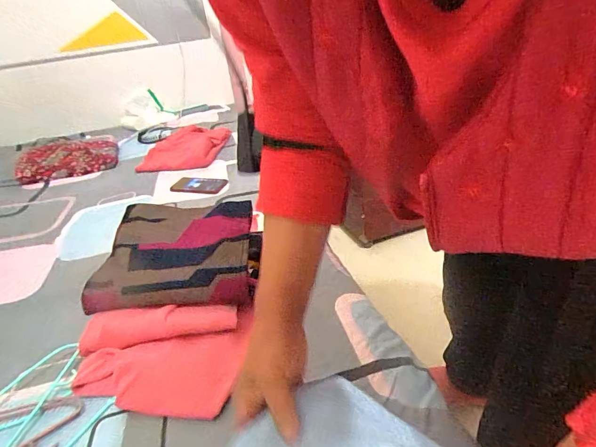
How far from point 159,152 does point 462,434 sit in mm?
1233

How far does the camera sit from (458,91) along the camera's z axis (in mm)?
187

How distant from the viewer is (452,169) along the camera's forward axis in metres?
0.21

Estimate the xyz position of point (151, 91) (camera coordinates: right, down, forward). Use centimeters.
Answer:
(-64.3, -58.1, 163.1)

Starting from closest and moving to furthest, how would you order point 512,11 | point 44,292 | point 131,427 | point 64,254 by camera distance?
1. point 512,11
2. point 131,427
3. point 44,292
4. point 64,254

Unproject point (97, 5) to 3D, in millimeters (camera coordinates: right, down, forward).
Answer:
(-754, -819, 1397)

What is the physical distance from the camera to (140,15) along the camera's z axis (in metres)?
1.54

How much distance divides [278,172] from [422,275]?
1.19 m

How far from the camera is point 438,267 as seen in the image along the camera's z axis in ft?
4.72

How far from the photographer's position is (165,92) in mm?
1658

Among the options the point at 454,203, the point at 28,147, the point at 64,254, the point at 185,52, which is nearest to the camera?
the point at 454,203

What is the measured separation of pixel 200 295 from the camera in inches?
23.15

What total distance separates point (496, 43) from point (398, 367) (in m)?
0.45

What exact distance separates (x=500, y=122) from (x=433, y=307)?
1.33 metres

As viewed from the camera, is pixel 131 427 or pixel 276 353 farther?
pixel 131 427

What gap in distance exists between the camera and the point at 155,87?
1655 mm

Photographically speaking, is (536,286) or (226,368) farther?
(536,286)

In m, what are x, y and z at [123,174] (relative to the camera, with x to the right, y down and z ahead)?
(-0.653, -0.182, 1.393)

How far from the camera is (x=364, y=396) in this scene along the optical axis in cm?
38.8

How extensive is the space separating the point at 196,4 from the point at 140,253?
1517 mm

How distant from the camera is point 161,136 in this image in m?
1.43

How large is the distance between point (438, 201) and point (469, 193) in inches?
0.76

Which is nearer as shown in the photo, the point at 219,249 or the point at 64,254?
the point at 219,249
